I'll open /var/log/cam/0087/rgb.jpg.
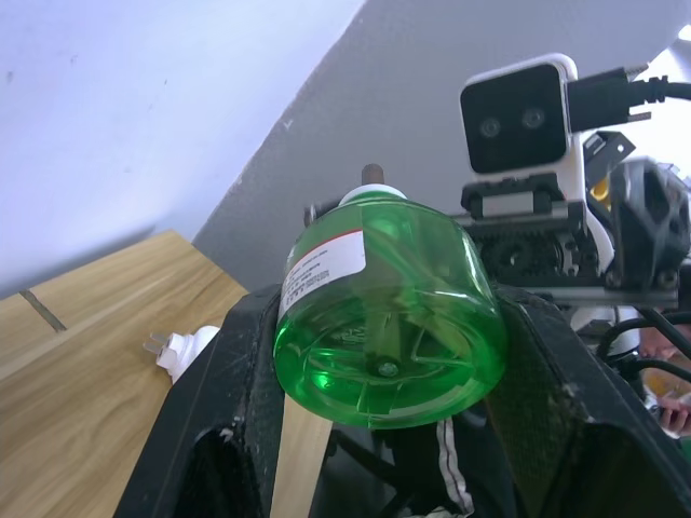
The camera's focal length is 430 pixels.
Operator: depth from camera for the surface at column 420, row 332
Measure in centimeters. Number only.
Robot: 7.6
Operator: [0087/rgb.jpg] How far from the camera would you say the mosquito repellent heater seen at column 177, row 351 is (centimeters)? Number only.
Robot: 35.1
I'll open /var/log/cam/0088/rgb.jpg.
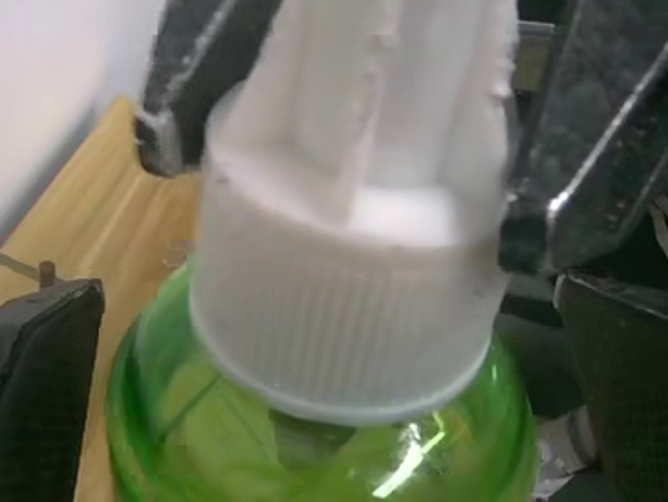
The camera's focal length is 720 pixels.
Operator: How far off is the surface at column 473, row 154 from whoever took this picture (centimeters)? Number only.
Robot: 6.1
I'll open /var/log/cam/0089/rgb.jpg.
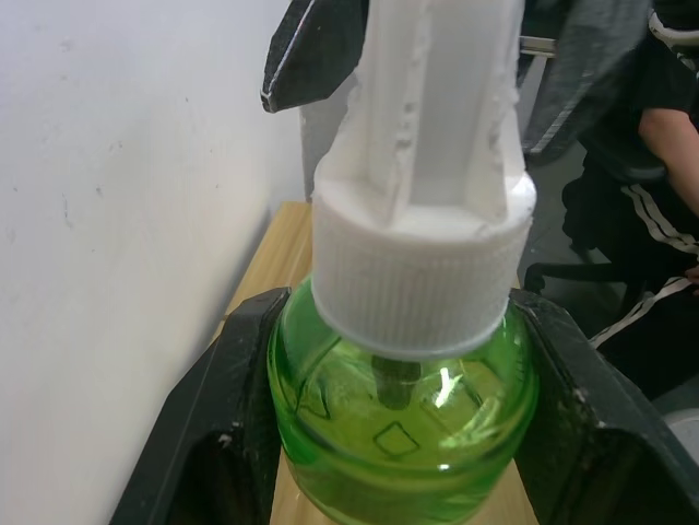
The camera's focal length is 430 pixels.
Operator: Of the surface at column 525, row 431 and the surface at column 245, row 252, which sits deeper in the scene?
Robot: surface at column 245, row 252
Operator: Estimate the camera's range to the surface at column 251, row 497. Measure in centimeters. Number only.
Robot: 6.2
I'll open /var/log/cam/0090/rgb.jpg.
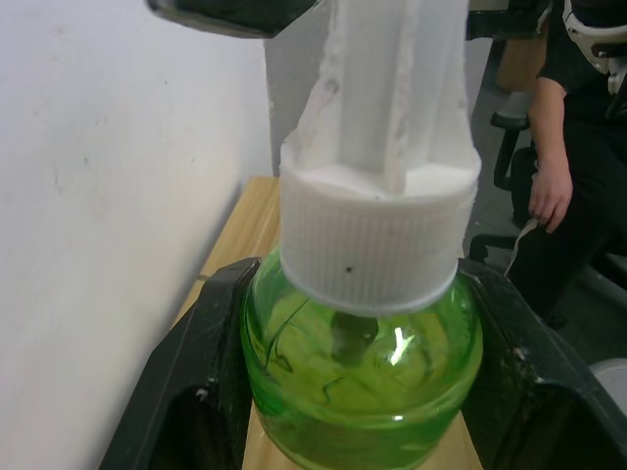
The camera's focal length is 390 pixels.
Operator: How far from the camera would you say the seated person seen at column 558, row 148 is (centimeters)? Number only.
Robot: 85.1
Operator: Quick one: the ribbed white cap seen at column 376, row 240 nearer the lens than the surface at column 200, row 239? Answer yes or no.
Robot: Yes
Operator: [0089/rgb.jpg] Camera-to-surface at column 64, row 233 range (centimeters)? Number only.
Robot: 26.4
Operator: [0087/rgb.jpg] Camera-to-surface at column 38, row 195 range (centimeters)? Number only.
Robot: 31.6
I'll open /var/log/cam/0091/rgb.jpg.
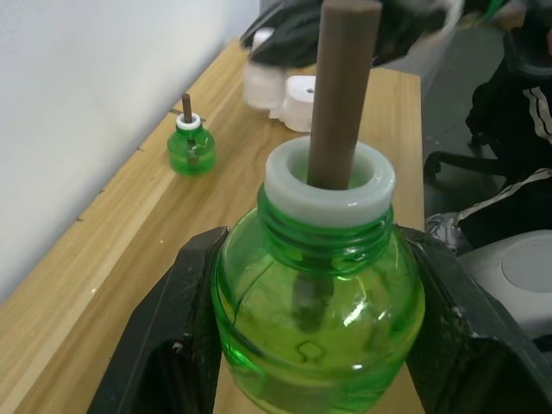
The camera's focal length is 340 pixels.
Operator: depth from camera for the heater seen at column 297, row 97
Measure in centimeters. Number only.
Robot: 35.7
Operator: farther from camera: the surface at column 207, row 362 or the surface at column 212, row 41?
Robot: surface at column 212, row 41
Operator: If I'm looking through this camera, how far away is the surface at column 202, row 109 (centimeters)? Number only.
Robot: 40.4
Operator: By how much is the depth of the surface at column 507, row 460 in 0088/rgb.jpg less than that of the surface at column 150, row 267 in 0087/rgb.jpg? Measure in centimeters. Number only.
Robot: 37.0
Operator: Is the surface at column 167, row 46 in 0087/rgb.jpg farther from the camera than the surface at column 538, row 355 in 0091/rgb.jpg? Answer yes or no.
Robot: Yes
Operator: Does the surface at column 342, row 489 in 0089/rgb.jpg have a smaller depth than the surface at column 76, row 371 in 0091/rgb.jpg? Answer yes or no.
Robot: Yes
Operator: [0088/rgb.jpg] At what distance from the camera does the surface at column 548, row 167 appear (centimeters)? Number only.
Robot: 6.2
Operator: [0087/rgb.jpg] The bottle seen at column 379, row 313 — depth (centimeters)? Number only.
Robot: 7.4
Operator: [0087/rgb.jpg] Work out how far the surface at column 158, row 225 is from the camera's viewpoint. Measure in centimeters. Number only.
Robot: 55.6
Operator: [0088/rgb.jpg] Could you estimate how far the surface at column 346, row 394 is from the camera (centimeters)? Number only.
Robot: 6.6
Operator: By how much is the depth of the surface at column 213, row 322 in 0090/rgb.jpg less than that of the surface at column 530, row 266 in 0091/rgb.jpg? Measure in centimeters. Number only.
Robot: 22.7
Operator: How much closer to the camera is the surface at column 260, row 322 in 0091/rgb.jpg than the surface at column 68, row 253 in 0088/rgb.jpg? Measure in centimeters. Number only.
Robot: 35.1
